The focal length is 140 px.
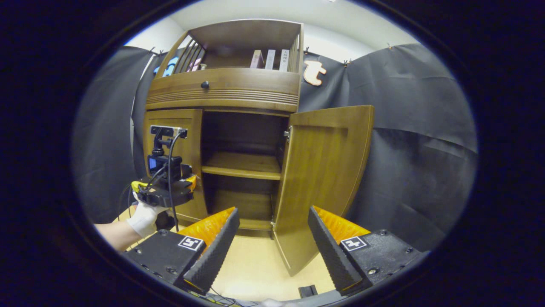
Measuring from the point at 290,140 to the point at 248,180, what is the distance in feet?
1.788

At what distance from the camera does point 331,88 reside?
3.017 ft

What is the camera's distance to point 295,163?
0.333 meters

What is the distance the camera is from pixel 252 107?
356mm

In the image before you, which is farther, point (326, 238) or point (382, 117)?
point (382, 117)

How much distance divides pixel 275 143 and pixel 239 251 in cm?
66.5

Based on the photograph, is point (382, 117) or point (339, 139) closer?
point (339, 139)

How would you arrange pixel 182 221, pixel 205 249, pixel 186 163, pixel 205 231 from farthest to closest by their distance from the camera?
1. pixel 182 221
2. pixel 186 163
3. pixel 205 231
4. pixel 205 249

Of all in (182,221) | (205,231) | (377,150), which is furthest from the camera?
(377,150)

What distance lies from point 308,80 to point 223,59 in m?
0.641

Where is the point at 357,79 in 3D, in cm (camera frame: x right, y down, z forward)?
(68.9, -71.4, 77.8)

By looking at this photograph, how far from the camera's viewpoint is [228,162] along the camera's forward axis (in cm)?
53.4

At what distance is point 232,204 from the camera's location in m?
0.690

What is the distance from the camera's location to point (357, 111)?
0.132m

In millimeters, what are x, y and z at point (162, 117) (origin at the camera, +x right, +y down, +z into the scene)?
(-380, -153, 333)

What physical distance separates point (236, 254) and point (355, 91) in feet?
4.568

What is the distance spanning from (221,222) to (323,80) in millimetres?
1194

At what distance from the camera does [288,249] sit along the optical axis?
32.5cm

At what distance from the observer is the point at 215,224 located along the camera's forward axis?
0.338 ft

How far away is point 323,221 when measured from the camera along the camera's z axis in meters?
0.108

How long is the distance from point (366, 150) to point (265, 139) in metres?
0.681

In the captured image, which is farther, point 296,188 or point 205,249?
point 296,188

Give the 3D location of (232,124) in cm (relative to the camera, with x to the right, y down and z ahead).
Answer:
(-23.5, -20.9, 73.9)
